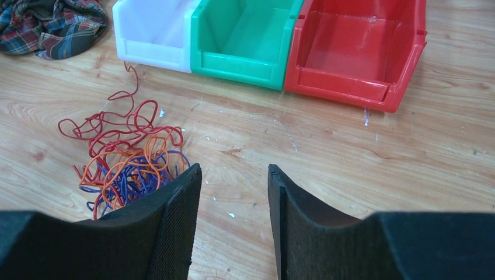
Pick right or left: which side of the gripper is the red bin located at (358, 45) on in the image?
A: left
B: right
B
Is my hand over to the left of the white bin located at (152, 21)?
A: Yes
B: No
B
